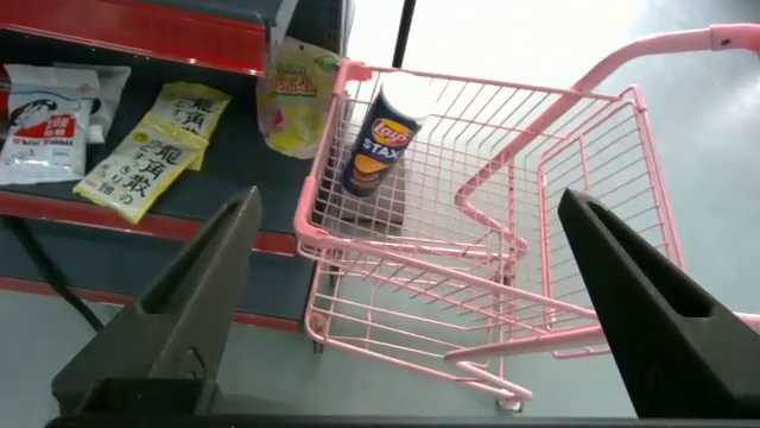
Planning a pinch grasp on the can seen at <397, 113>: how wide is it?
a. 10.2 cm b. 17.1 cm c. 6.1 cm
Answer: c
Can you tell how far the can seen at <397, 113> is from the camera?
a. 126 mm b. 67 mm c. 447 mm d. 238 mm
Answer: c
